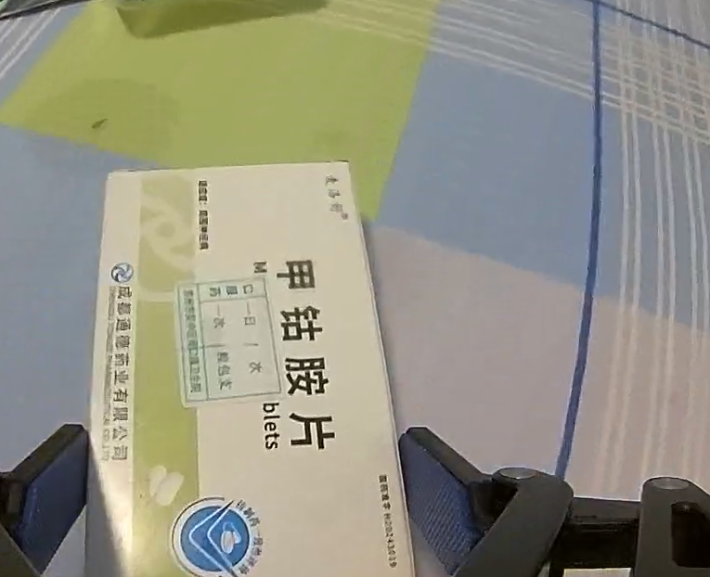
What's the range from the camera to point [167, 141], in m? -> 0.229 m.
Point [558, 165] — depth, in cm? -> 24.5 cm.
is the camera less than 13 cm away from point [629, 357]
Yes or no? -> No.
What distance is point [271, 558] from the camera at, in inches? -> 4.6 in.
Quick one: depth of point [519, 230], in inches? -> 9.0 in.
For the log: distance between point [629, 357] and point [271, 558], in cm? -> 13.7 cm.
